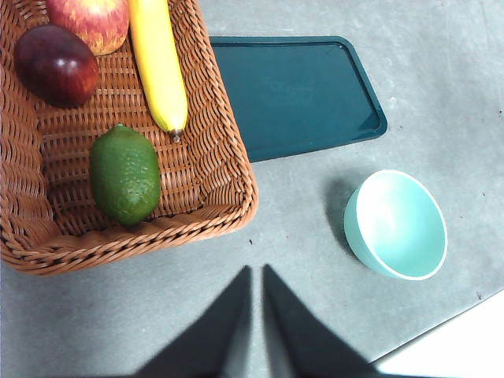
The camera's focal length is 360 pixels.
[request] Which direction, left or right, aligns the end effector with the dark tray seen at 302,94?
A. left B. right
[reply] B
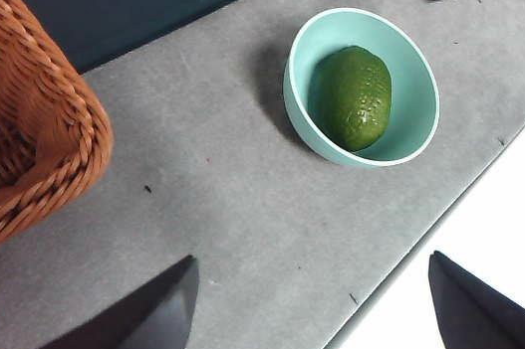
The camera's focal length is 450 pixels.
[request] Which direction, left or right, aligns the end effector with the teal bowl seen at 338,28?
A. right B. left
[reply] A
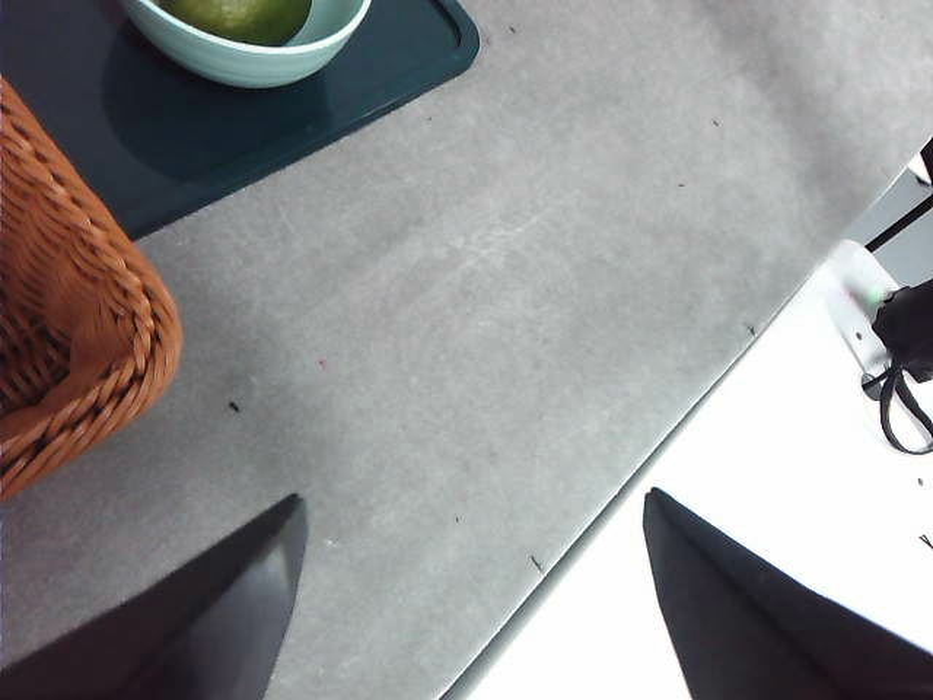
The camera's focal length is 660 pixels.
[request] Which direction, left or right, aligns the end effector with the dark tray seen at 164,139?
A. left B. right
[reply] A
